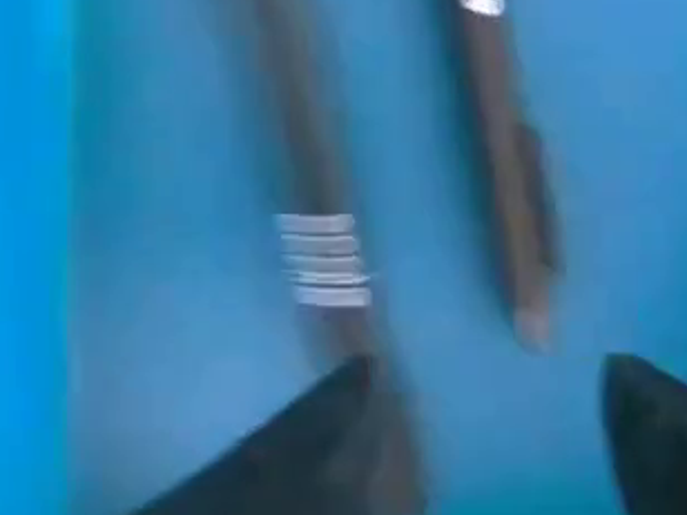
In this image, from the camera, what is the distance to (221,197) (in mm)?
139

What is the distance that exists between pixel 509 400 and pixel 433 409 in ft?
0.057

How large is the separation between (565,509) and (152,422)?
0.098 metres

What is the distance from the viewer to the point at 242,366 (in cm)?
15.0

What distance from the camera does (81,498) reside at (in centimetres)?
15.6

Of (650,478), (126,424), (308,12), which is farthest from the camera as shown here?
(126,424)

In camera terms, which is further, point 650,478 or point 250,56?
point 250,56

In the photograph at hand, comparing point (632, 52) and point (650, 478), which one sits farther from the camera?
point (632, 52)

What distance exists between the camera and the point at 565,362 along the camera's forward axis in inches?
6.17

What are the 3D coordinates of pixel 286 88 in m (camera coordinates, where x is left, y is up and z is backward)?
(0.010, 0.031, -0.133)

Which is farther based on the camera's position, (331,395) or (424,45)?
(424,45)

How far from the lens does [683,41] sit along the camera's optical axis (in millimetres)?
137

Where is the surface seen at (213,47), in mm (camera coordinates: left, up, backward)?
(23, 37, -131)

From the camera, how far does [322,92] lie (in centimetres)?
13.4

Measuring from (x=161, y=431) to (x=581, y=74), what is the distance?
111mm

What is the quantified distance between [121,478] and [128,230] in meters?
0.054

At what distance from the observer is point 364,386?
0.094 m

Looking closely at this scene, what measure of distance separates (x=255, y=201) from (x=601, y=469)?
103 mm

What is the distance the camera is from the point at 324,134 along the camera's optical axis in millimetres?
137

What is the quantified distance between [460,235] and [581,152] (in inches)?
1.17

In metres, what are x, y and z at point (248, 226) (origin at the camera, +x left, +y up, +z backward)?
(0.018, 0.006, -0.142)

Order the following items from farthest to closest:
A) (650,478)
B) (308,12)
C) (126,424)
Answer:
(126,424), (308,12), (650,478)

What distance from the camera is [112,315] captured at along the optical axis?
145 mm
